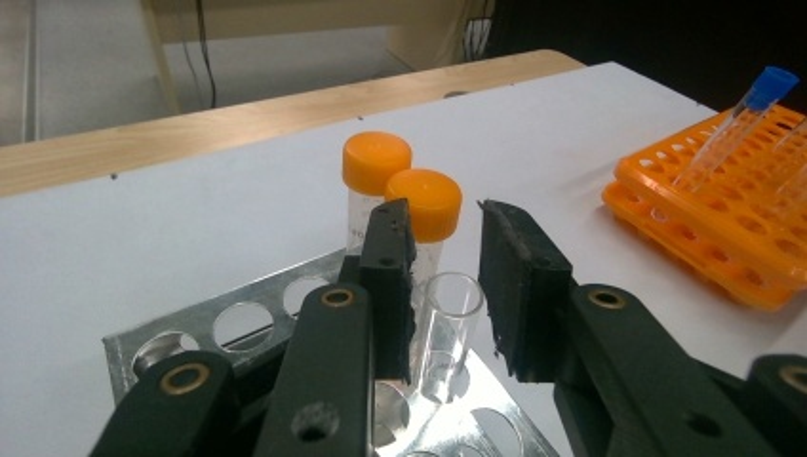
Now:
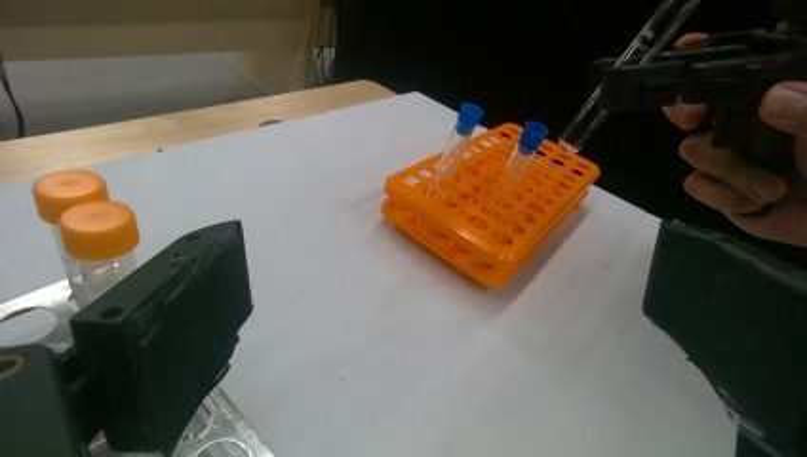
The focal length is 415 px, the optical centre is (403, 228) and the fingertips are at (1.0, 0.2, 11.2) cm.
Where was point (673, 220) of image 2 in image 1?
out of view
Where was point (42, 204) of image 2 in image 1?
[353, 169]
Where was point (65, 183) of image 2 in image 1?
[374, 147]
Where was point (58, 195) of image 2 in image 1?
[372, 160]
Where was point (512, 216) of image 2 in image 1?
[791, 220]
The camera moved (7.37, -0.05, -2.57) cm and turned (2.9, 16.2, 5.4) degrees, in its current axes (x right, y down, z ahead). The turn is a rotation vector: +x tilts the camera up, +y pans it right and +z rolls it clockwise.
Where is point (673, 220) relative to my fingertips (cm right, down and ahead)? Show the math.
Same point in image 1: out of view, so can't triangulate
Depth by eye ≈ 8.8 cm
Right of the camera = (x − centre x) × depth / focal length = (673 − 403) × 8.8 / 415 = 5.7 cm
Down from the camera = (y − centre y) × depth / focal length = (220 − 228) × 8.8 / 415 = -0.2 cm
From the fingertips = (right, down, depth) − fingertips = (5.7, -0.2, 8.8) − (1.0, 0.2, 11.2) = (4.7, -0.4, -2.4) cm
Would closing now pinch that exact spot? maybe
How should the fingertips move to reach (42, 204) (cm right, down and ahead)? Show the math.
Same point in image 1: (353, 169)
Lens distortion: small
With the camera's turn undone = (353, 169) rotated by (-2.9, -16.2, -5.4) degrees = (222, 198)
Disparity in x = 222 − 42 = 180 px
Pixels from centre = 222 − 403 = -181 px
Depth = (focal length × move right − pixels from centre × move ahead) / disparity = (415 × 7.37 − (-181) × (-2.57)) / 180 = (3058.55 − 465.17) / 180 = 2593.38 / 180 = 14.4 cm
Right of the camera ≈ -12.7 cm
Down from the camera ≈ -0.8 cm
From the fingertips = (right, down, depth) − fingertips = (-12.7, -0.8, 14.4) − (1.0, 0.2, 11.2) = (-13.7, -1.0, 3.2) cm
Would closing now pinch that exact spot? no
